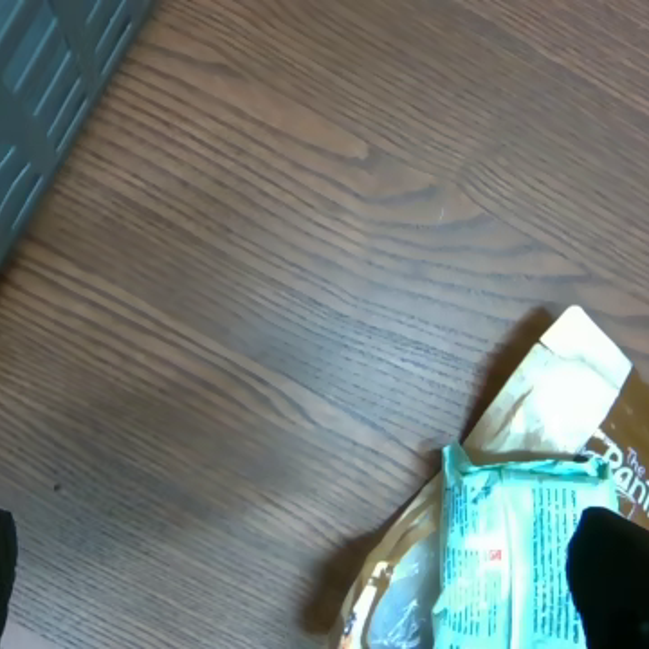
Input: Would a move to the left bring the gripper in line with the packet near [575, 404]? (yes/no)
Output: no
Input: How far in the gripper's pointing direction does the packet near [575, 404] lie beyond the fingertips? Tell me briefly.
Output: Estimated 0.153 meters.
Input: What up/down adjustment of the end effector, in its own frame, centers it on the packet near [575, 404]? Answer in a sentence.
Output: The gripper should go 0.077 meters down.
